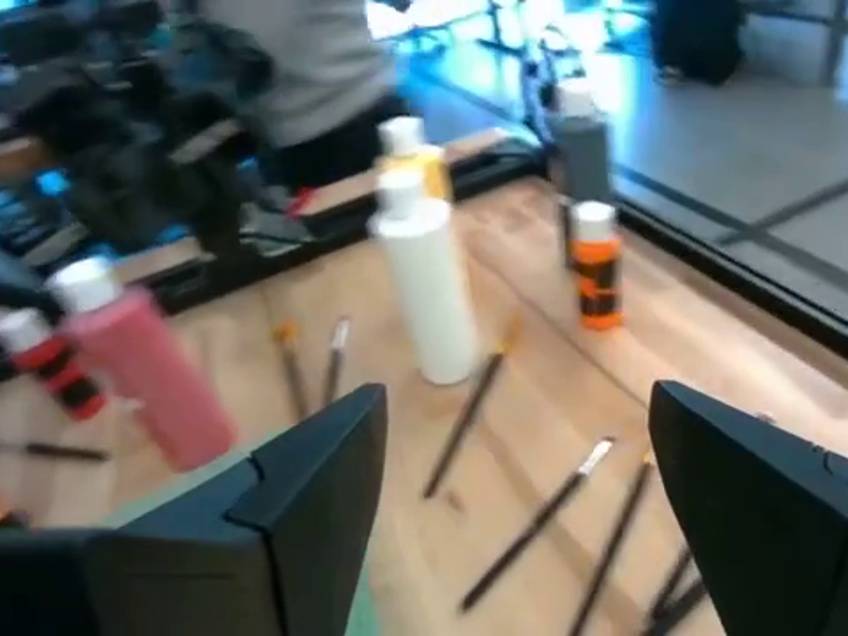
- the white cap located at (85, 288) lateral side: left
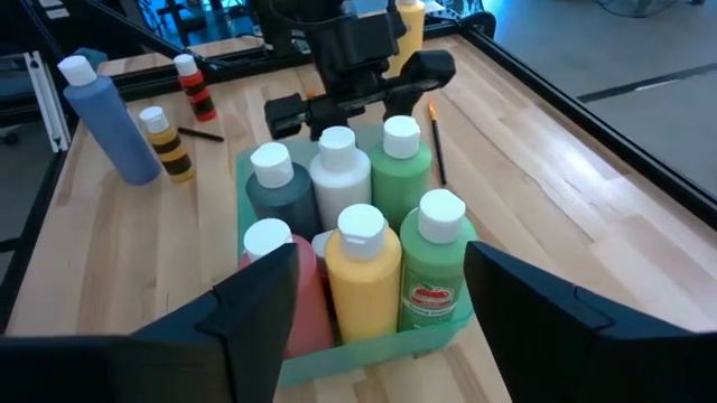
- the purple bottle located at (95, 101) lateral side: left
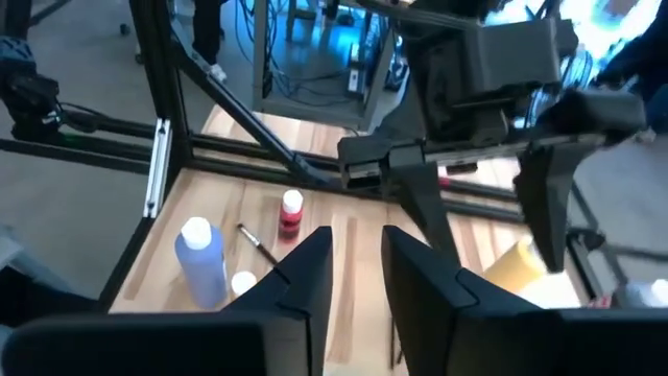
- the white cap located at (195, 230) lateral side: left
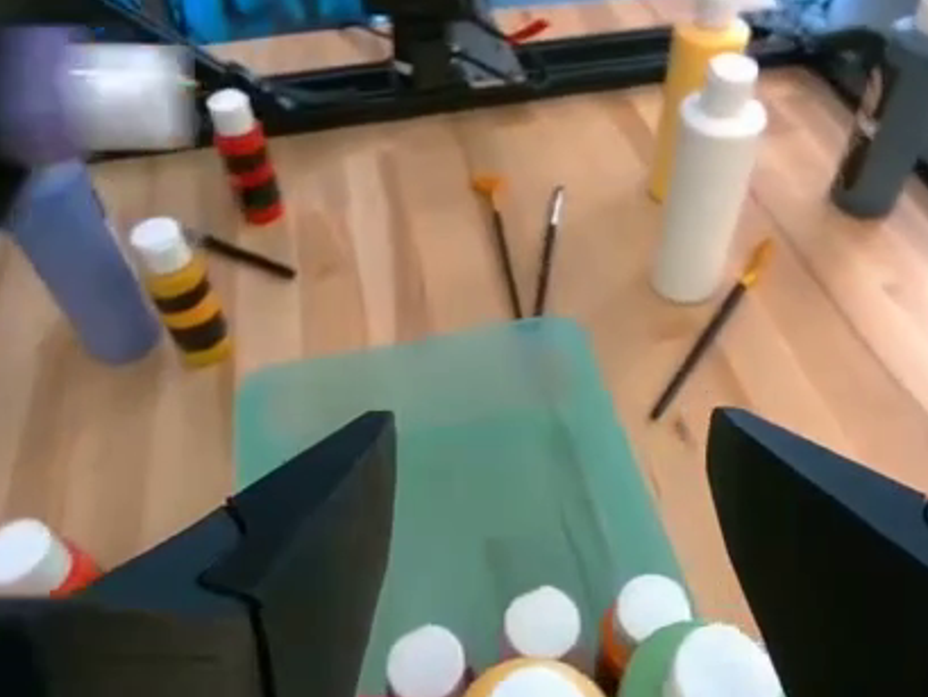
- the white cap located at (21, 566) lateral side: left
